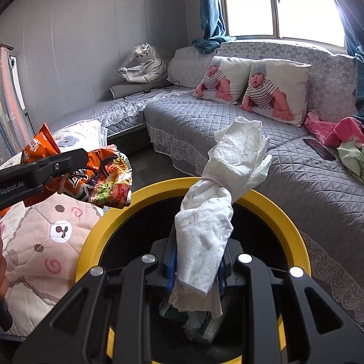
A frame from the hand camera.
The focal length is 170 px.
In the comparison between the crumpled white paper towel at column 212, row 213 and the bin at column 198, row 322, the closer to the camera is the crumpled white paper towel.
Seen from the camera, the spot at column 128, row 80 lies at a depth of 159 cm.
From where the picture was taken, the spot at column 192, row 207 is about 11 cm away.
The depth of the spot at column 257, row 96 is 77 cm.
The spot at column 110, row 125 sits 112 cm from the camera.
